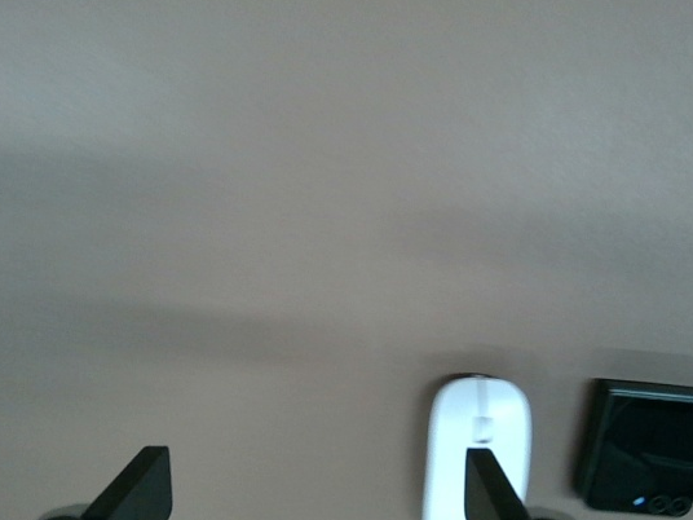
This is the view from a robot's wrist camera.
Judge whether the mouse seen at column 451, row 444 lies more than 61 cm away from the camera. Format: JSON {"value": false}
